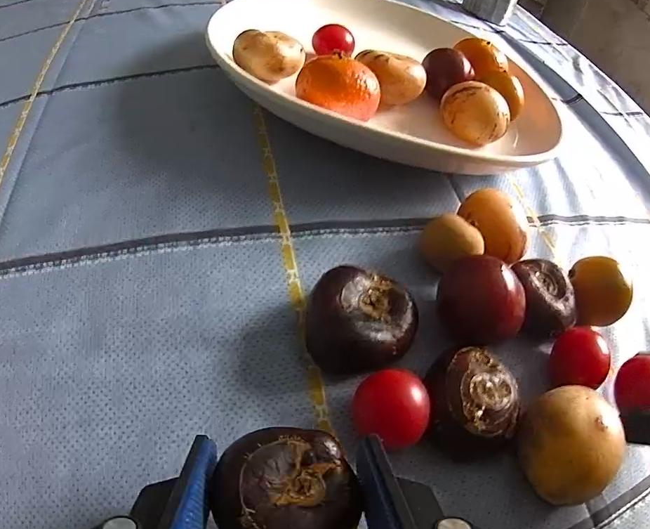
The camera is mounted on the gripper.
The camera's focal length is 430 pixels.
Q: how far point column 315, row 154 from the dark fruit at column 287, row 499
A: 19 centimetres.
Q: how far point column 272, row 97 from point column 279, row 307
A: 11 centimetres.
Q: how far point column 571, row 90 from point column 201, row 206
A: 42 centimetres.
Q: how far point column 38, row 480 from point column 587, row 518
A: 21 centimetres.
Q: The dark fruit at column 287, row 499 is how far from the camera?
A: 9 centimetres.
